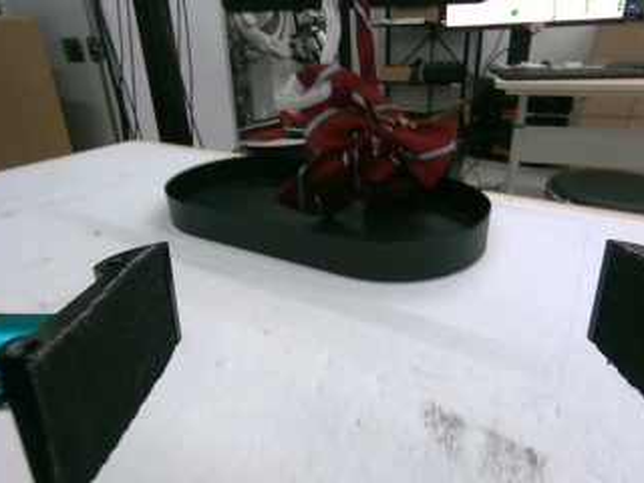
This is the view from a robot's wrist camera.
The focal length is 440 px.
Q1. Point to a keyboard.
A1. [554, 71]

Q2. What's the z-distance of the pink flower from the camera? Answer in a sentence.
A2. I don't see the pink flower anywhere in the frame.

